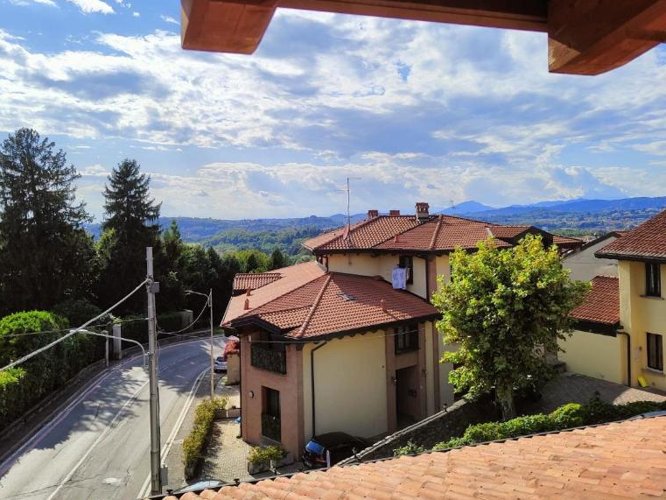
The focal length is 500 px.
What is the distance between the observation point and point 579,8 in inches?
72.7

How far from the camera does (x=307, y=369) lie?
18531 millimetres

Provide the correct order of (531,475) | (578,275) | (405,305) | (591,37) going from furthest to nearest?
(578,275)
(405,305)
(531,475)
(591,37)

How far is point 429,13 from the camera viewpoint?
1.86 m

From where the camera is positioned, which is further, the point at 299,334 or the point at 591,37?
the point at 299,334

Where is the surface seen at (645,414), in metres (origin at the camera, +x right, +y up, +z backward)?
(8.40, -4.40, -14.03)

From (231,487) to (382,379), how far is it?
1576cm

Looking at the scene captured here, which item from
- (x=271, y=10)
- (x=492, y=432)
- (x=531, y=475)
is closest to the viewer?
(x=271, y=10)

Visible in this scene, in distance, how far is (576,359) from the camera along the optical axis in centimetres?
2209

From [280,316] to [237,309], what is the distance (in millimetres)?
5904

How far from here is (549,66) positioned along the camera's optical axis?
2.14m

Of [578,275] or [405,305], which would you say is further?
[578,275]

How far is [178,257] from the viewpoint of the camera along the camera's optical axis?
4741 cm

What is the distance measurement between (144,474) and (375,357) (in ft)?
30.8

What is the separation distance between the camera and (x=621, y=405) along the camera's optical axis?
600 inches

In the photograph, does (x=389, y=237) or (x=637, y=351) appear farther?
(x=389, y=237)

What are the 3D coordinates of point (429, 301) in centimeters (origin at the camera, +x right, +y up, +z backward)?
(438, -233, -2314)

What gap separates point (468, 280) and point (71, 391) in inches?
892

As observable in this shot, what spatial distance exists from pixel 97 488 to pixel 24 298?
26.3 m

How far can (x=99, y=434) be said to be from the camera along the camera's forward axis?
21.4 m

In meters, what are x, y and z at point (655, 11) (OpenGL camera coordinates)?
(1.06, 0.78, -1.62)

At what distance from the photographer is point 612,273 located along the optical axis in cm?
2545

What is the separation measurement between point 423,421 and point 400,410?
508 cm
